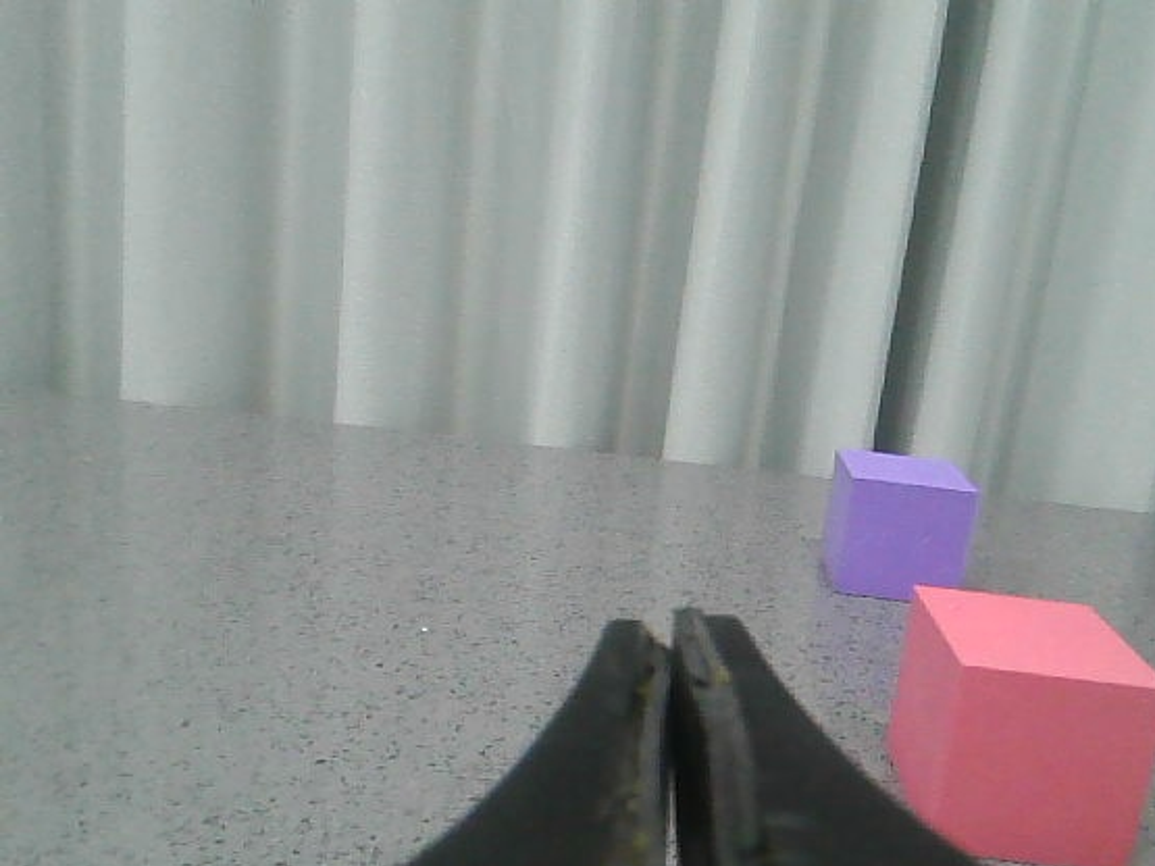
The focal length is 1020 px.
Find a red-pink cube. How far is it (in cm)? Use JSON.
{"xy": [1024, 725], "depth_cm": 29.5}
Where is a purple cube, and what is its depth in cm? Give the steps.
Location: (897, 525)
Edges: (827, 518), (970, 536)
Size in pixels = sqrt((970 - 827)^2 + (536 - 518)^2) = 144 px
Physical size: about 6.9 cm
Distance = focal length * physical size / size in pixels = 1020 * 6.9 / 144 = 48.9 cm
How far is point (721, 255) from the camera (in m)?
0.684
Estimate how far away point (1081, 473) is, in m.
0.743
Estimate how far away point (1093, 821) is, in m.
0.301
